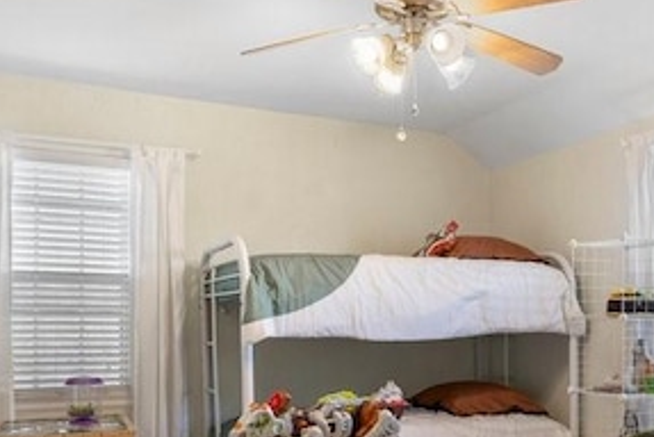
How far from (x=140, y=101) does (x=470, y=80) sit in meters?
1.91

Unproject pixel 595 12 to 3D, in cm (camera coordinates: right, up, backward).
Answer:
(116, 87, -313)

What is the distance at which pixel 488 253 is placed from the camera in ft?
13.5

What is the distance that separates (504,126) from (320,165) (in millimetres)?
1213

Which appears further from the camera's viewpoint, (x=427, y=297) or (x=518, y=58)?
(x=427, y=297)

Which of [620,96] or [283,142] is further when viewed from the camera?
[283,142]

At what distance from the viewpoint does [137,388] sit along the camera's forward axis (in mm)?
4154

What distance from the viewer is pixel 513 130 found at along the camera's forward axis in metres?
4.66

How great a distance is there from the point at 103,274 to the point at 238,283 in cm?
98

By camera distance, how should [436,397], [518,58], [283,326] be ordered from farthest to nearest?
[436,397]
[283,326]
[518,58]

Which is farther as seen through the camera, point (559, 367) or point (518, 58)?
point (559, 367)

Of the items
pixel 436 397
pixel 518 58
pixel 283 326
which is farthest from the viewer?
pixel 436 397

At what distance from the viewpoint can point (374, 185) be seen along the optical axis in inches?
195

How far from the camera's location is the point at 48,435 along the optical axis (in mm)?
3359

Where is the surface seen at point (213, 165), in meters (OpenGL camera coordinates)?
(-0.66, 0.30, -4.61)

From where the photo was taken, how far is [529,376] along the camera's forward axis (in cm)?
460

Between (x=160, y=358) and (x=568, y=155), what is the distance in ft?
8.90

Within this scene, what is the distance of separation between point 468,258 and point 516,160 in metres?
1.18

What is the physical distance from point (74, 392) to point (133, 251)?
0.86 meters

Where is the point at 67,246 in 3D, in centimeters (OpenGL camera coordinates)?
(-142, -18, -426)

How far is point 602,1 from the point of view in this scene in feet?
9.92

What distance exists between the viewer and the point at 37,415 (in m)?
4.08

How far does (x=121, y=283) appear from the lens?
431 centimetres
